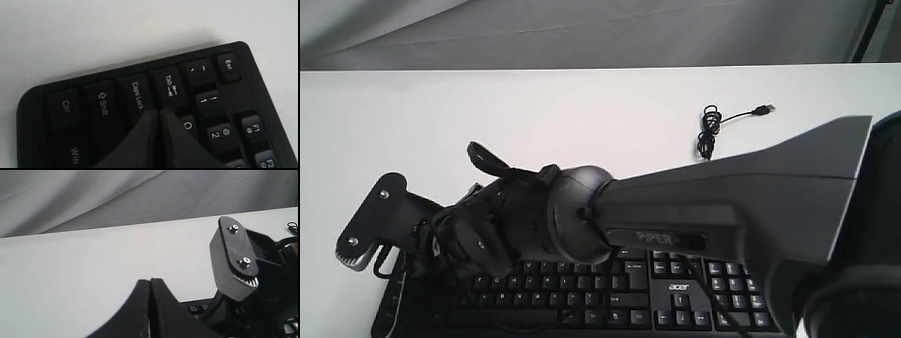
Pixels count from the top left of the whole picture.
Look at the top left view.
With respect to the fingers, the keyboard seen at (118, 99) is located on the left.
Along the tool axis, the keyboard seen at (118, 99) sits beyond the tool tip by 3 cm.
